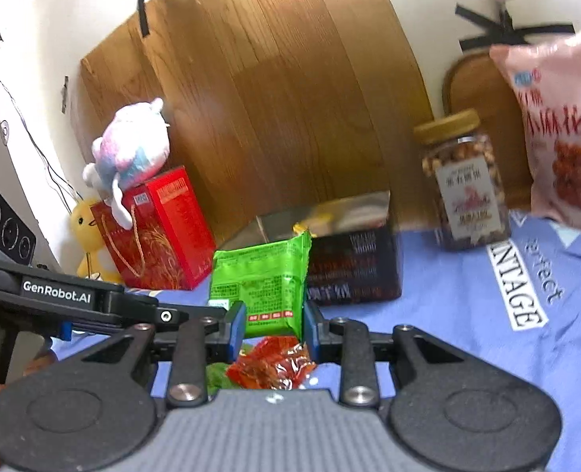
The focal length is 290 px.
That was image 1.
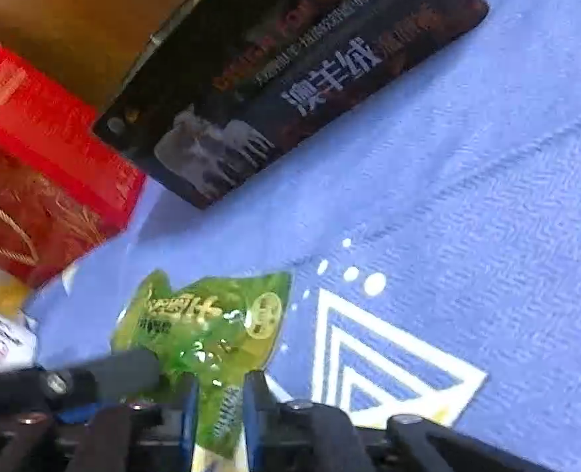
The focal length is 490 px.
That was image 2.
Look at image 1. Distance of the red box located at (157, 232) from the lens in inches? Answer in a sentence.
That's 17.3 in.
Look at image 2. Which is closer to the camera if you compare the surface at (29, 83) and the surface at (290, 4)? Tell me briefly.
Should be the surface at (290, 4).
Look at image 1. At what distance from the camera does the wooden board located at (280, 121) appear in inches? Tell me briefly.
About 16.4 in.
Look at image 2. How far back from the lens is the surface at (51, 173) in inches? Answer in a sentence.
It's about 15.6 in away.
